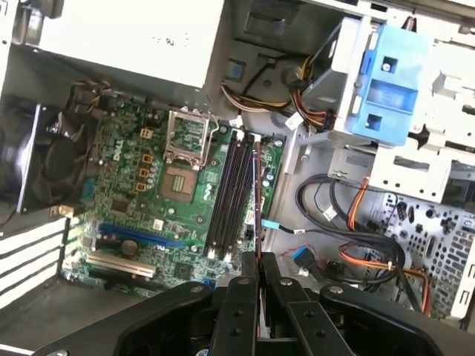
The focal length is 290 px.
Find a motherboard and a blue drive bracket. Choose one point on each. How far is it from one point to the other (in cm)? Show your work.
Motherboard: at (167, 219), depth ~ 37.9 cm
Blue drive bracket: at (387, 87), depth ~ 22.0 cm
Offset across the image ~ 23.7 cm
Depth offset = 37.9 - 22.0 = 15.9 cm
Total distance = sqrt(offset across the image**2 + depth offset**2) = sqrt(23.7**2 + 15.9**2) = 28.5 cm
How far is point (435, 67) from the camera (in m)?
0.225
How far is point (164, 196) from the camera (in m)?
0.376
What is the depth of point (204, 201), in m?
0.378
